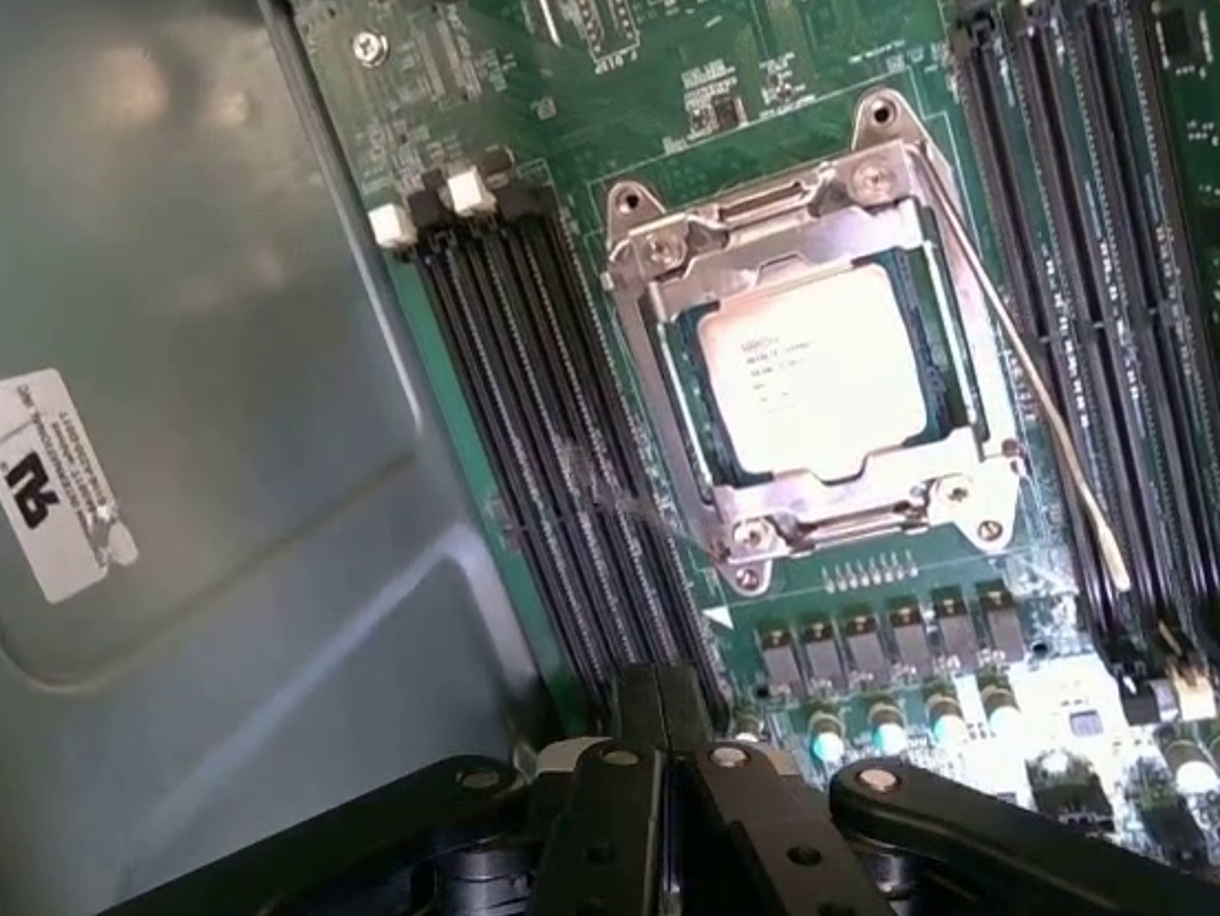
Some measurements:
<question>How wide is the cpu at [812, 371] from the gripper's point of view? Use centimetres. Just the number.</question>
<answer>4.3</answer>
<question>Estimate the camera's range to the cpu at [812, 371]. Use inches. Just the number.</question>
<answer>7.4</answer>
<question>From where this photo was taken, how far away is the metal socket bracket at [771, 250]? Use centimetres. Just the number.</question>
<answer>18.3</answer>
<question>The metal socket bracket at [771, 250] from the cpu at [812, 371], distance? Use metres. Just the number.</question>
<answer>0.028</answer>
